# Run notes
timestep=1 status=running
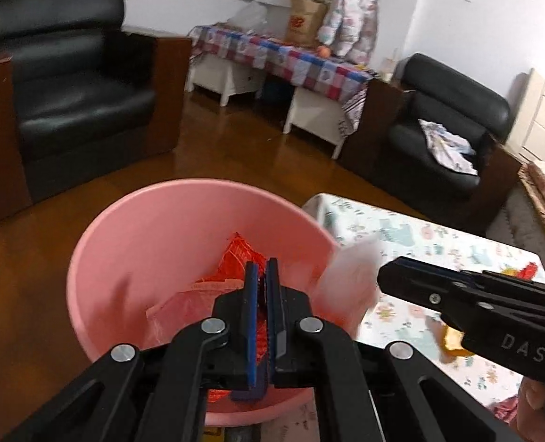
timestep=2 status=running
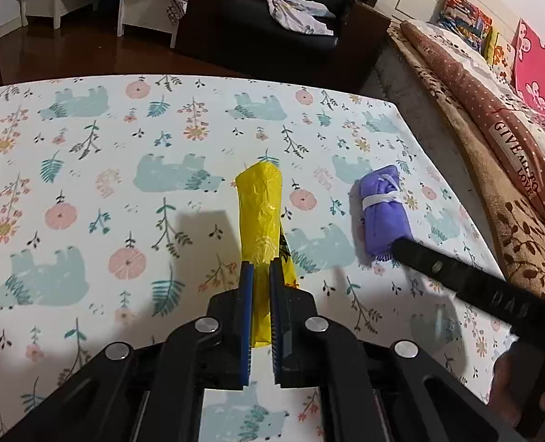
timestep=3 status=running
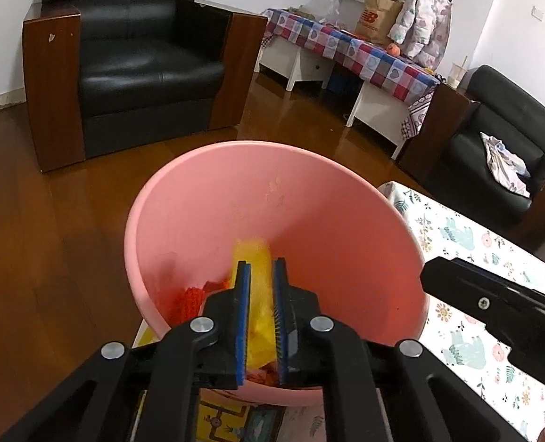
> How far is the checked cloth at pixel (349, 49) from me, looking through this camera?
Approximately 1.42 meters
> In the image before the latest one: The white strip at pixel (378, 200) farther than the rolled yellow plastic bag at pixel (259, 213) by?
Approximately 0.08 meters
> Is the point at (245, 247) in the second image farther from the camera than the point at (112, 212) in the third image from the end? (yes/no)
No
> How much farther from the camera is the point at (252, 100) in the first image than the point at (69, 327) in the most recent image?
1.61 meters
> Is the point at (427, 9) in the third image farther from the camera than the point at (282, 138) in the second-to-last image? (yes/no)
Yes
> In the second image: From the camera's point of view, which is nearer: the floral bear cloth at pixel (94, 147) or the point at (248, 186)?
The point at (248, 186)
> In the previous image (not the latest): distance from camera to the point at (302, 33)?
Approximately 1.04 meters
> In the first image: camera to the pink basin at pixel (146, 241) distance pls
Approximately 0.27 meters
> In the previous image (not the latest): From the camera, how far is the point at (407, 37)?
Approximately 1.00 meters
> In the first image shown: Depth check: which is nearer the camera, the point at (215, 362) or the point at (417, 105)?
The point at (215, 362)
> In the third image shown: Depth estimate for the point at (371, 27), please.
Approximately 1.51 meters
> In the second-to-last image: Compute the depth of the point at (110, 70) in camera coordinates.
Approximately 1.03 meters
